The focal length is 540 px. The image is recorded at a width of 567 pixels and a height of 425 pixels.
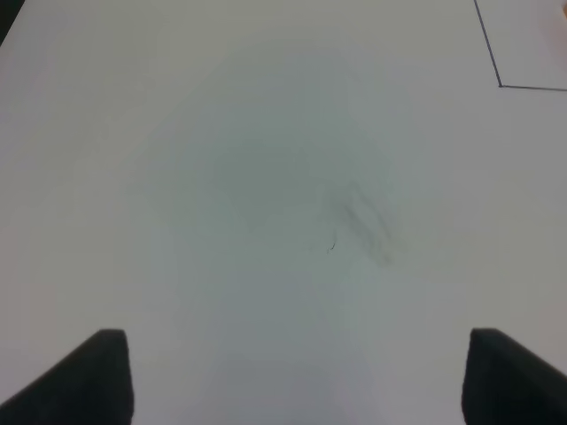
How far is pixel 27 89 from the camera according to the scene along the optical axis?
0.485m

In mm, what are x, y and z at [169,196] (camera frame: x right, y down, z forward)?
(-95, -16, 429)

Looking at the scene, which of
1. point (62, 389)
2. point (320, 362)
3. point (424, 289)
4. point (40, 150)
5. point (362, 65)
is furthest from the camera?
point (362, 65)

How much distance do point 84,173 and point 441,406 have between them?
0.318 metres

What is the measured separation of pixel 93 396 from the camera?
0.330 ft

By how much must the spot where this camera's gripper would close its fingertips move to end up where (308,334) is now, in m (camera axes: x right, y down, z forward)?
(0.011, 0.052, 0.248)

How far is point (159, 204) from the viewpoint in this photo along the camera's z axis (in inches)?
16.68

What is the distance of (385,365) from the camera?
0.363 m

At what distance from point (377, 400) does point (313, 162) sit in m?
0.202

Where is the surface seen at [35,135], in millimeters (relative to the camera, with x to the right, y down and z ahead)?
(-212, -68, 455)

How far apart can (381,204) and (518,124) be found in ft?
0.550

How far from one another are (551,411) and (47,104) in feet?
1.581

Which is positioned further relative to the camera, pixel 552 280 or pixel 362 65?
pixel 362 65

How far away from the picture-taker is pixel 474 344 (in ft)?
0.387

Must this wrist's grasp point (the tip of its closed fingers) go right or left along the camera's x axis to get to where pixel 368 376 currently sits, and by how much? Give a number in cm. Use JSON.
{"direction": "right", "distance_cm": 4.9}

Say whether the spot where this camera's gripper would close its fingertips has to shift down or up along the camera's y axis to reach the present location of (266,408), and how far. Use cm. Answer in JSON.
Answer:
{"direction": "down", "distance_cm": 9.2}

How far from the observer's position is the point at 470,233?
0.430 m

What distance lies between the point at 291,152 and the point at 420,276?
5.95 inches

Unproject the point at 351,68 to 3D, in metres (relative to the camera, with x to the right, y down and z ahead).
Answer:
(0.062, -0.145, 0.529)

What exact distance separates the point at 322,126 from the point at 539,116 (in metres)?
0.207

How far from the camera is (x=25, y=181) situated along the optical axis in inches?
16.82

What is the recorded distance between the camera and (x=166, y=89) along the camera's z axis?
49.7cm

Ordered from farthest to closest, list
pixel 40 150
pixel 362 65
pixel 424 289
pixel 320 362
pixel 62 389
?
pixel 362 65, pixel 40 150, pixel 424 289, pixel 320 362, pixel 62 389

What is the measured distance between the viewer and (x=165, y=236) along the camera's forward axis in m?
0.408

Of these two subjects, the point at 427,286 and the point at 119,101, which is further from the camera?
the point at 119,101

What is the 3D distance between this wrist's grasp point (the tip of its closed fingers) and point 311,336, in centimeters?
25.3

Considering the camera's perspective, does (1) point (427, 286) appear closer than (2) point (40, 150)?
Yes
